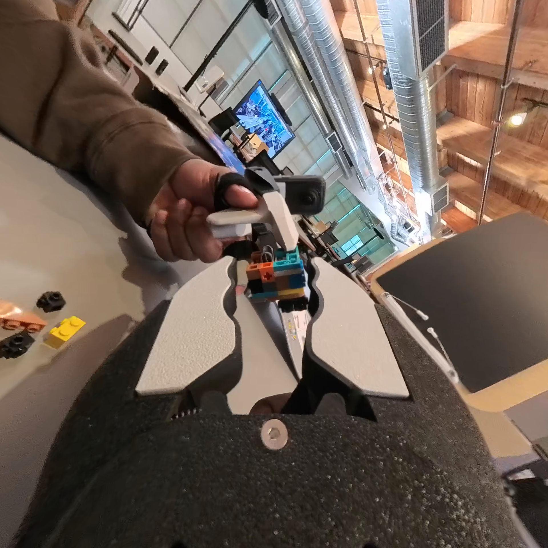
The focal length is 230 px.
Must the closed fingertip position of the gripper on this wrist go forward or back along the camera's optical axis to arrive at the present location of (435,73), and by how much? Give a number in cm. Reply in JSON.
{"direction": "forward", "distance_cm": 259.6}

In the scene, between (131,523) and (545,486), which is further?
(545,486)

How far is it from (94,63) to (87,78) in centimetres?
3.6

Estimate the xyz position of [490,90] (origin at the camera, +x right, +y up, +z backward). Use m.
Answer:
(2.590, 2.195, -2.747)

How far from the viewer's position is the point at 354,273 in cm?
452.3

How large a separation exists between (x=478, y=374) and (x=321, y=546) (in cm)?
55.7

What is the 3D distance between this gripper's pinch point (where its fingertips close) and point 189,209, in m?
0.12

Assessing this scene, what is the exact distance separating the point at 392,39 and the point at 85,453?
344.6 cm

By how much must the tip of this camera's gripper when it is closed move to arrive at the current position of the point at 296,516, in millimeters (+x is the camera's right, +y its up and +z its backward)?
(4, -50, 105)

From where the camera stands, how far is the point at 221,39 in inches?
100.37

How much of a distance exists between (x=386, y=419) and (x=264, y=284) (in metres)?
0.09

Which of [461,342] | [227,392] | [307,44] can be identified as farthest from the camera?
[307,44]

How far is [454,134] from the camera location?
132.93 inches

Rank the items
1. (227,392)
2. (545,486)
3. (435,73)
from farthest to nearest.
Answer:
(435,73)
(545,486)
(227,392)

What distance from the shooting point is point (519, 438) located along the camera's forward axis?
1229mm

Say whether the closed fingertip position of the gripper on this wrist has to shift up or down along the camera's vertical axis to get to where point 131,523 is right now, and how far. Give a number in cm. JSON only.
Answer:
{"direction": "down", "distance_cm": 5.0}

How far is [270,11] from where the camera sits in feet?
14.38

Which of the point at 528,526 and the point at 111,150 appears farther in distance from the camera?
the point at 528,526

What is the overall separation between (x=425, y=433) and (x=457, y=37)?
4025 millimetres

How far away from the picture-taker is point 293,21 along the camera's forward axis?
12.914 ft

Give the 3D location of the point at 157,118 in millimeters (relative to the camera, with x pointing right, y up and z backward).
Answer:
(-118, 157, -232)

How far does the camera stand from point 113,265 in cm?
19.9

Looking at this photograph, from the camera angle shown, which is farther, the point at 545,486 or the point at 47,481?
the point at 545,486

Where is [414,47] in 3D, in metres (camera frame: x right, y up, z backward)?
(1.286, 2.070, -2.099)

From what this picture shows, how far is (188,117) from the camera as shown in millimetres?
470

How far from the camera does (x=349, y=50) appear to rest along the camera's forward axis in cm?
423.4

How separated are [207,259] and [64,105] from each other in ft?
0.59
